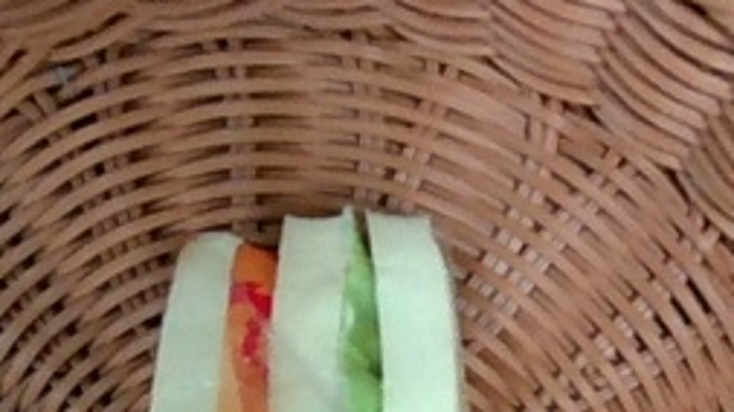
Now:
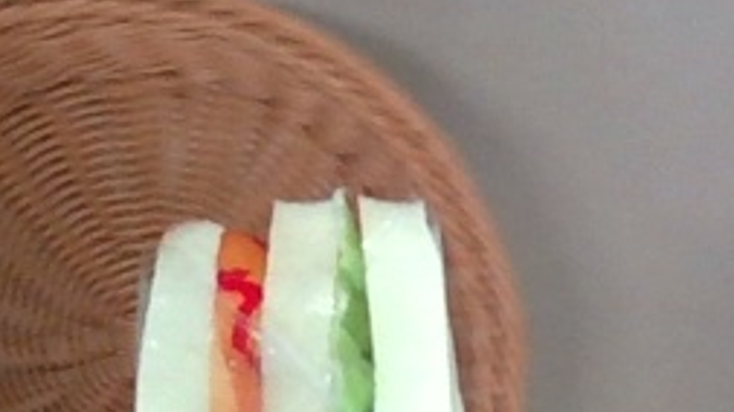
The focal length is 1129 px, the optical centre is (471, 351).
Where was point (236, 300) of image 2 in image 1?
moved
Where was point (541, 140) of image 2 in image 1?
out of view
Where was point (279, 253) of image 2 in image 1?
moved
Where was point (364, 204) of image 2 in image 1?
moved
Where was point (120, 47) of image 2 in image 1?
[535, 18]
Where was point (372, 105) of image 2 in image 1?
out of view
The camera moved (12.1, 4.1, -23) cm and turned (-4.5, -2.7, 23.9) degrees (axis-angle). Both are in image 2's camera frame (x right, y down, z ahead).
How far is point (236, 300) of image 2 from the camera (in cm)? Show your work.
Same point in image 1: it moved, so can't triangulate
Estimated depth ≈ 17.0 cm
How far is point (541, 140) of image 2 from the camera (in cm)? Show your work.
Same point in image 1: out of view, so can't triangulate
Estimated depth ≈ 45.4 cm
